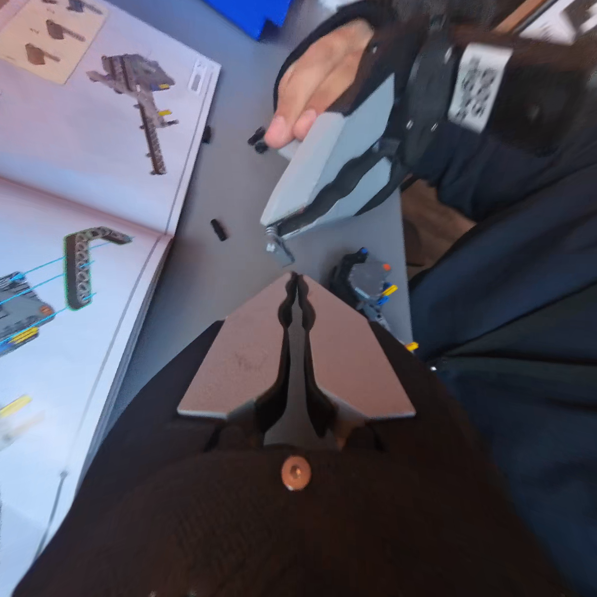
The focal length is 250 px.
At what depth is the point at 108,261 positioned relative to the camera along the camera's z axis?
12.0 cm

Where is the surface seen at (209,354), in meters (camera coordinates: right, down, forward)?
(-0.029, 0.018, 0.081)

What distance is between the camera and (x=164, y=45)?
8.51 inches

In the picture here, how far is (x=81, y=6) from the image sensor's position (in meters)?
0.190

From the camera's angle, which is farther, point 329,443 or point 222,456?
point 329,443

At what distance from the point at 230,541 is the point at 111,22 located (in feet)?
1.086

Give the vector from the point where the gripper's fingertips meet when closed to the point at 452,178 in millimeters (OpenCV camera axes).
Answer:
(216, -154, 198)

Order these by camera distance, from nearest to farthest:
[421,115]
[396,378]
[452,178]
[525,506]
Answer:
[396,378] < [421,115] < [525,506] < [452,178]

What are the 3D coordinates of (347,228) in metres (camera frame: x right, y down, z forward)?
(0.050, -0.071, 0.256)

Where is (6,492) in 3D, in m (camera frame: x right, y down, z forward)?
(-0.114, 0.076, 0.098)

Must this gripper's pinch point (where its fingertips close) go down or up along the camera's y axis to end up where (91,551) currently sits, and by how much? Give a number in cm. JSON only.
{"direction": "down", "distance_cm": 5.6}

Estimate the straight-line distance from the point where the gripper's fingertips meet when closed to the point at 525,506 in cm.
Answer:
26.7

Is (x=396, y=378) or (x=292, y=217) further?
(x=292, y=217)

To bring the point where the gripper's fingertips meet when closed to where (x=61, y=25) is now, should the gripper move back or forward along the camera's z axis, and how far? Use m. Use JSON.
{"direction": "forward", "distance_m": 0.024}

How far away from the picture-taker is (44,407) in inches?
3.96

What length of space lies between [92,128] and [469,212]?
0.436 m

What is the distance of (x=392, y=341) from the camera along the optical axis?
0.283ft

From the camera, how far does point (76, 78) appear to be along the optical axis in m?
0.169

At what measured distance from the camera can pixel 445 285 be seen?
11.75 inches

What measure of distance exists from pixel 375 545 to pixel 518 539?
2.7cm

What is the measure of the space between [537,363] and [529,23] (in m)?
0.914

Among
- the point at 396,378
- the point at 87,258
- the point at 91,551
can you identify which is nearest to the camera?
the point at 91,551

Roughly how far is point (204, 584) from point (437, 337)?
304mm

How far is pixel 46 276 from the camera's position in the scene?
4.22 inches

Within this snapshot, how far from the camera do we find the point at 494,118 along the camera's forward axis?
15.5cm

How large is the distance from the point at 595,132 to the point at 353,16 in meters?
0.274

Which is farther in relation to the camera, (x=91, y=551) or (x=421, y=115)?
(x=421, y=115)
